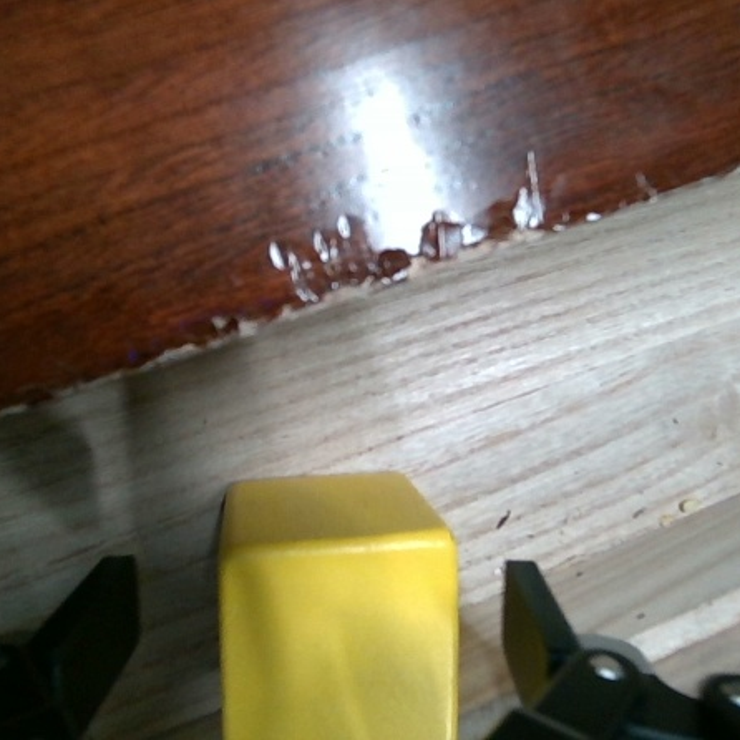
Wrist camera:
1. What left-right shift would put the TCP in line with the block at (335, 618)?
With respect to the gripper tips, the lateral displacement of the block at (335, 618) is 0.4 cm to the right.
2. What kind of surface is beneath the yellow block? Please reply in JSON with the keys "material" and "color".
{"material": "wood or wood-look", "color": "pale greyish beige"}
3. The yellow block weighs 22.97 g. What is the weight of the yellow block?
22.97 g
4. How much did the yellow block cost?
I can't tell the block's price from a photo.
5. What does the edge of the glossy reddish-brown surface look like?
It looks chipped and ragged, with small flakes missing from the finish.
